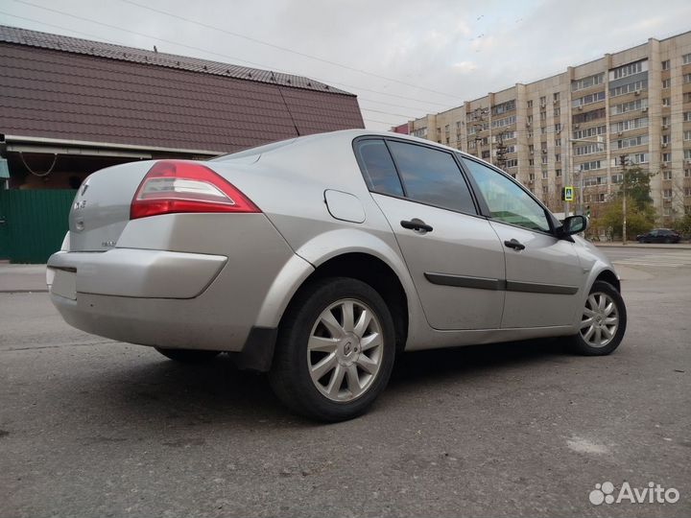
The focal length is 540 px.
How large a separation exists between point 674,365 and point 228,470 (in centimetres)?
358

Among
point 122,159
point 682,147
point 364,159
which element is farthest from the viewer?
point 682,147

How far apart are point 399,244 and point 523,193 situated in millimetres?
1738

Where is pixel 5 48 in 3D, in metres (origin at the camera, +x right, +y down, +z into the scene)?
(-9.25, -5.73, 14.74)

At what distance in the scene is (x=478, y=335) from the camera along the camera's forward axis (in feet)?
11.4

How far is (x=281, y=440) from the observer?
2.47 m

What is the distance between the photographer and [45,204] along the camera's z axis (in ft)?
50.0

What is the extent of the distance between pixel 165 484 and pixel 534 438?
5.37ft

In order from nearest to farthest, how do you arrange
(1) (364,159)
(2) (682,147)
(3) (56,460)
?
1. (3) (56,460)
2. (1) (364,159)
3. (2) (682,147)

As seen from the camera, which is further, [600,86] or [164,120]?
[600,86]

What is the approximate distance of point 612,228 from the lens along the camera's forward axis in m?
60.3

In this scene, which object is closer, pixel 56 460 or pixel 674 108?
pixel 56 460

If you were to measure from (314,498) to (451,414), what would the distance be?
1.17m

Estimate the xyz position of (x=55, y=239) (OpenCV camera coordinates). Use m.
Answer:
(-8.24, -0.56, 15.39)

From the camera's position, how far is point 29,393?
3.21 meters

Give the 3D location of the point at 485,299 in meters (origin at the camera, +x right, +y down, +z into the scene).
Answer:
(0.89, 0.26, 3.45)

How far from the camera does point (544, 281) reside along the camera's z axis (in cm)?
390

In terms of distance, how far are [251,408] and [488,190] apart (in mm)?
2203

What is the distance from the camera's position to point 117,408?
9.60 feet

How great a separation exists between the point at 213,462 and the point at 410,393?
4.66 feet

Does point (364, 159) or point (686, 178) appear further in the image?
point (686, 178)

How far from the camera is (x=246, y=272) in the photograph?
95.8 inches

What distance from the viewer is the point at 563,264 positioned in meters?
4.10
